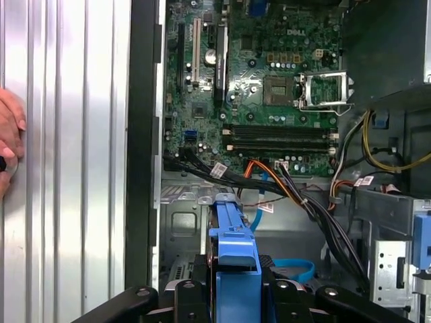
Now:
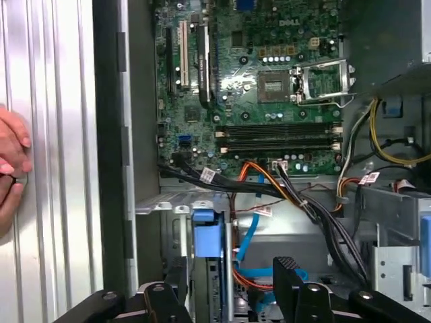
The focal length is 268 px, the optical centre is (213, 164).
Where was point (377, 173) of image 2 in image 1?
[371, 177]
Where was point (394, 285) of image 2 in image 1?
[389, 275]
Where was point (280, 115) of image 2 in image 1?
[283, 118]
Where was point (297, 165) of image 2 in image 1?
[296, 166]
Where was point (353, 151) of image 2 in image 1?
[346, 156]
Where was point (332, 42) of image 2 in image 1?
[334, 54]
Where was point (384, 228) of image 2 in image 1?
[377, 226]
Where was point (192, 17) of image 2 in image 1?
[205, 16]
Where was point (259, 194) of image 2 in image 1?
[263, 191]
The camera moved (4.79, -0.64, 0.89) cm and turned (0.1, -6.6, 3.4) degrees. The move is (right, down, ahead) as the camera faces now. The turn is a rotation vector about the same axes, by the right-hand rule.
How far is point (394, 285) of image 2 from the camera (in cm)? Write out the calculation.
In image 1: (389, 275)
Lens distortion: small
Without the rotation = (389, 275) rotated by (-0.1, 6.6, -3.4) degrees = (444, 273)
Shift in x = 444 - 394 = 50 px
Pixels from centre = 444 - 213 = 231 px
Depth = (focal length * move right - pixels from centre * move ahead) / shift = (268 * 4.79 - 231 * 0.89) / 50 = (1283.72 - 205.59) / 50 = 1078.13 / 50 = 21.6 cm
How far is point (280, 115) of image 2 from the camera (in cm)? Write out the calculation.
In image 1: (283, 118)
Lens distortion: small
Without the rotation = (283, 118) rotated by (-0.1, 6.6, -3.4) degrees = (314, 112)
Shift in x = 314 - 280 = 34 px
Pixels from centre = 314 - 213 = 101 px
Depth = (focal length * move right - pixels from centre * move ahead) / shift = (268 * 4.79 - 101 * 0.89) / 34 = (1283.72 - 89.89) / 34 = 1193.83 / 34 = 35.1 cm
